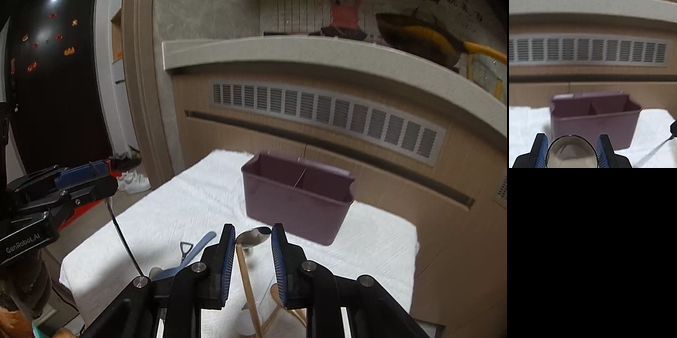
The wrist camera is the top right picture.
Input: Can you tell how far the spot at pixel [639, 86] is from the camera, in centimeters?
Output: 55.0
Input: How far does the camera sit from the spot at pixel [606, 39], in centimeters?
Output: 47.5
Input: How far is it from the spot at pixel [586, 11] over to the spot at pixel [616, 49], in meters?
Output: 0.132
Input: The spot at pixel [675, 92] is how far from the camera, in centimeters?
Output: 58.6
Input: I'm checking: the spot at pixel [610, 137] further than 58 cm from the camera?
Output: no
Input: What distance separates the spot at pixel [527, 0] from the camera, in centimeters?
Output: 37.6
